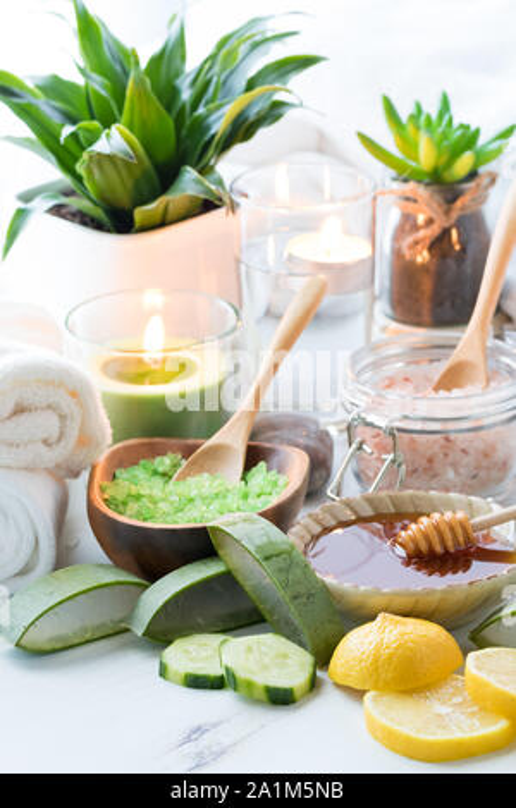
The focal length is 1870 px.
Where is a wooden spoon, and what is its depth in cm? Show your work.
Location: (243, 418)
Opposite edges: (208, 473), (322, 277)
Size in the image = √((322 − 208)² + (473 − 277)²) = 227 px
Actual size ≈ 12.2 cm
Distance = focal length × actual size / size in the image = 1870 × 12.2 / 227 = 100.5 cm
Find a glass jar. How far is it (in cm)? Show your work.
Location: (430, 265)
Opposite edges: (429, 184), (430, 325)
Size in the image = √((430 − 429)² + (325 − 184)²) = 141 px
Actual size ≈ 8.7 cm
Distance = focal length × actual size / size in the image = 1870 × 8.7 / 141 = 115.4 cm
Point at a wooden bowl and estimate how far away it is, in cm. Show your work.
Location: (179, 538)
Opposite edges: (92, 528), (307, 473)
Size in the image = √((307 − 92)² + (528 − 473)²) = 222 px
Actual size ≈ 11.1 cm
Distance = focal length × actual size / size in the image = 1870 × 11.1 / 222 = 93.5 cm
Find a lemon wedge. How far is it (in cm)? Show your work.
Location: (394, 655)
Opposite edges: (331, 662), (460, 648)
Size in the image = √((460 − 331)² + (662 − 648)²) = 130 px
Actual size ≈ 5.9 cm
Distance = focal length × actual size / size in the image = 1870 × 5.9 / 130 = 84.9 cm
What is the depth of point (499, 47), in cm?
141.2
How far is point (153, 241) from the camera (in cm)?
112.6
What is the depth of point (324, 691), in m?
0.873
